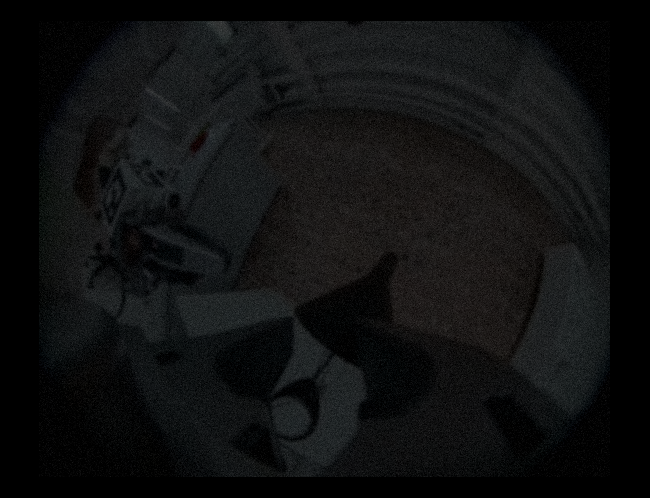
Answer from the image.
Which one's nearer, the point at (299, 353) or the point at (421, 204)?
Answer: the point at (299, 353)
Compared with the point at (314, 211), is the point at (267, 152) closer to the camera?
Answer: no
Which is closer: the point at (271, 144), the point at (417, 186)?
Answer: the point at (417, 186)
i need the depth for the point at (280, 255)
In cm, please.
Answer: roughly 91 cm
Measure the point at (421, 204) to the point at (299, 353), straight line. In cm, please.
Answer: roughly 99 cm
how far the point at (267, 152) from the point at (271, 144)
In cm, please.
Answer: roughly 12 cm
